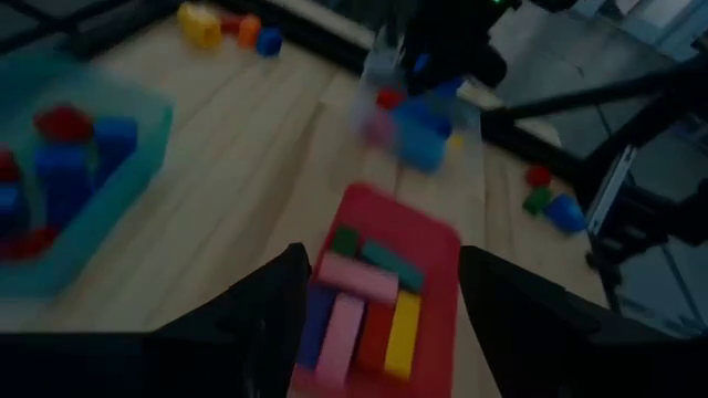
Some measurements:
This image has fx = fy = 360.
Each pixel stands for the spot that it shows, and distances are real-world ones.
Input: Give me the direct distance from point column 373, row 110 to point column 127, row 271. Round it.
Output: 32 cm
Input: Can you tell if point column 297, row 321 is more than 20 cm away from the camera? Answer yes or no.
Output: no
Input: Could you check if point column 39, row 116 is closer to the camera than 20 cm? Answer yes or no.
Output: no
Input: More than 110 cm between the camera and point column 373, row 110? Answer yes or no.
Output: no
Input: What is the distance between the camera and point column 456, row 153? Round it.
Output: 51 cm
Input: Are the camera and point column 395, row 233 separated by more than 20 cm? Answer yes or no.
Output: yes
Input: What is the depth value of point column 483, row 380? Round it.
Output: 34 cm
Input: camera to point column 127, row 271 distance pls
Round it.
Output: 28 cm
